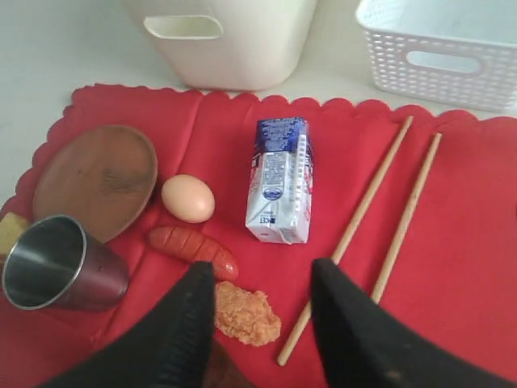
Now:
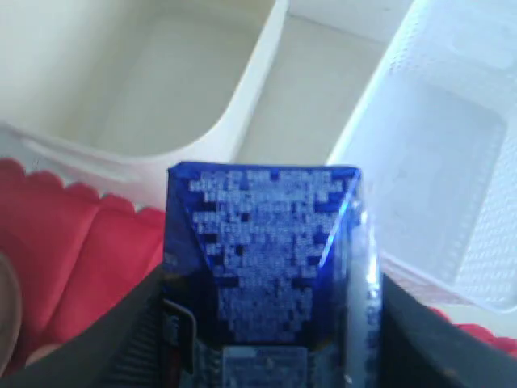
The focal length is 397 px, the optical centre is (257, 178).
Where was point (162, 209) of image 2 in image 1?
[251, 91]
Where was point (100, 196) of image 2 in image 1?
[205, 93]
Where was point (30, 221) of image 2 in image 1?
[158, 115]
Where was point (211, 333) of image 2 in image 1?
on the gripper
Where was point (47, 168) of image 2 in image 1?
[167, 84]
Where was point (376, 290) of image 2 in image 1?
moved
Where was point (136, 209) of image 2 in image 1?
[232, 96]
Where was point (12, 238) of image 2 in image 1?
[147, 128]
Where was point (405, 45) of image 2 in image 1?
out of view
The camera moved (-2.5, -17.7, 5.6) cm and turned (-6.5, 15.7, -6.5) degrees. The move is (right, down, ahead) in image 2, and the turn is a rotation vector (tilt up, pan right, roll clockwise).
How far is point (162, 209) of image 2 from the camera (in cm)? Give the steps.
In image 1: (251, 91)
Lens distortion: small
With the camera's turn undone = (251, 91) rotated by (6.5, -15.7, 6.5) degrees = (151, 31)
Shift in y = 31 − 209 = -178 px
Pixels from centre = 31 − 178 = -147 px
Depth = (focal length × move down − pixels from centre × move ahead) / shift = (397 × (-17.7) − (-147) × 5.6) / (-178) = (-7026.9 − (-823.2)) / (-178) = -6203.7 / (-178) = 34.9 cm
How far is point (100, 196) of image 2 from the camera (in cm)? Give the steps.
In image 1: (205, 93)
Lens distortion: small
With the camera's turn undone = (205, 93) rotated by (6.5, -15.7, 6.5) degrees = (98, 23)
Shift in y = 23 − 196 = -173 px
Pixels from centre = 23 − 178 = -155 px
Depth = (focal length × move down − pixels from centre × move ahead) / shift = (397 × (-17.7) − (-155) × 5.6) / (-173) = (-7026.9 − (-868)) / (-173) = -6158.9 / (-173) = 35.6 cm
